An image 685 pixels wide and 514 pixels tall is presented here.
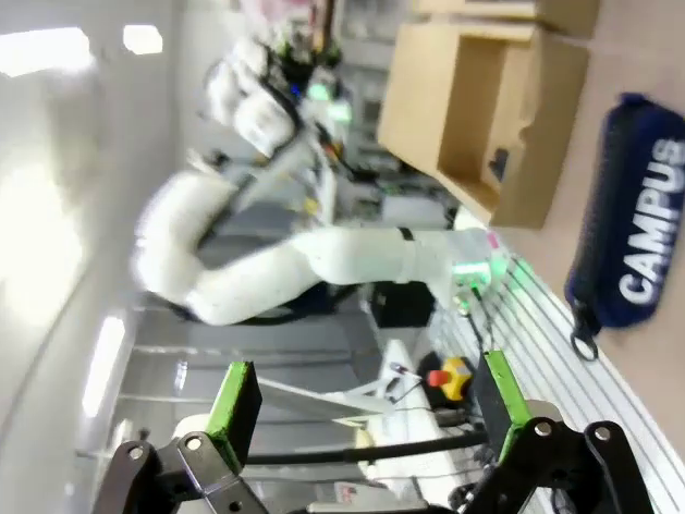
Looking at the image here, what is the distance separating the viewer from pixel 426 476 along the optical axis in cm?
83.4

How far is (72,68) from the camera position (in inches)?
77.72

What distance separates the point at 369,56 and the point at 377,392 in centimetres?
306.4

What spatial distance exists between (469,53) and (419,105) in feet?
0.427

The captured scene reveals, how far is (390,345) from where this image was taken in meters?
1.143

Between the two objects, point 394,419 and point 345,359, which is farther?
point 345,359

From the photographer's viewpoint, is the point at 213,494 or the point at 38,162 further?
the point at 38,162

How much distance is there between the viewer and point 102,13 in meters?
2.225

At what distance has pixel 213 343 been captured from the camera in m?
3.419

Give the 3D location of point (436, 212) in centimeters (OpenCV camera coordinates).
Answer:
(59.5, -28.2, 247.4)

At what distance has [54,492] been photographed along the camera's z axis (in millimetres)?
1589

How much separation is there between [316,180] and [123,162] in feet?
6.023

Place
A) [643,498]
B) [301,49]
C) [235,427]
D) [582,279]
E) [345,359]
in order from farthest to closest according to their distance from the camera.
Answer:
1. [345,359]
2. [301,49]
3. [582,279]
4. [235,427]
5. [643,498]

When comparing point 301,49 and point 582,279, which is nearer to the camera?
point 582,279

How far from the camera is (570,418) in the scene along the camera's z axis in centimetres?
55.4

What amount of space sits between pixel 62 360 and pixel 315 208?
1.963 meters

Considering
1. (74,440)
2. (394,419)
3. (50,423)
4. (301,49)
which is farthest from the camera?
(74,440)

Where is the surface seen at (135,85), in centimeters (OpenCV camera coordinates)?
(-196.7, -164.2, 319.1)

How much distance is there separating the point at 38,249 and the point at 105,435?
1523 millimetres

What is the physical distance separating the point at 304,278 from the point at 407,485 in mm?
620

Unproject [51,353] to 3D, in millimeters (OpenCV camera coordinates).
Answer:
(-1747, 569, 1886)

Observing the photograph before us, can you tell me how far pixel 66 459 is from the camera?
6.019 feet

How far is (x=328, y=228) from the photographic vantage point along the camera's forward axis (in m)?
0.781
